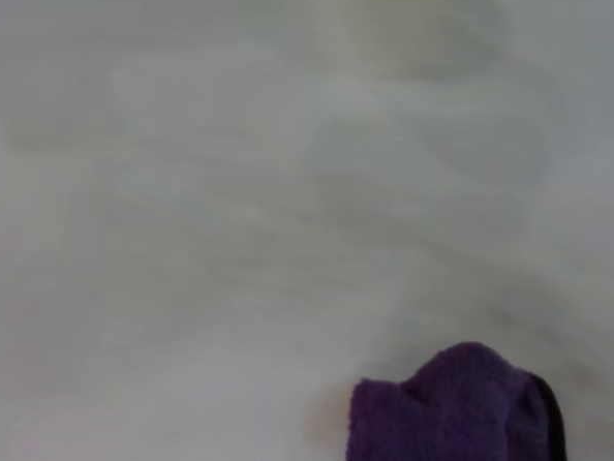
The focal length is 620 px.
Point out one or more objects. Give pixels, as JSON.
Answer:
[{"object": "rag", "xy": [454, 421]}]

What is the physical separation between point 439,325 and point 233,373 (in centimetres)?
7.5

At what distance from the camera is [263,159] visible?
249 millimetres

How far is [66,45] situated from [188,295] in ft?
0.414

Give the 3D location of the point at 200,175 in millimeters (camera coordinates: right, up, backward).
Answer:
(-42, 22, -249)

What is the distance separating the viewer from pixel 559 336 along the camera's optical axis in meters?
0.220

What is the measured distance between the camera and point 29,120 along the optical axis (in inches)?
10.23

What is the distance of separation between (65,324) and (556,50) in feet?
0.730

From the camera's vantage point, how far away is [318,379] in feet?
0.716

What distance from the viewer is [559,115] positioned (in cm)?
25.2

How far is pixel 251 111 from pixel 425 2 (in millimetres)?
90

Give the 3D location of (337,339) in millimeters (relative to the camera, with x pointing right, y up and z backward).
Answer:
(11, -39, -222)

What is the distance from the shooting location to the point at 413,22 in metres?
0.270

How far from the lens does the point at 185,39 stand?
0.272m

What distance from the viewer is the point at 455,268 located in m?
0.229
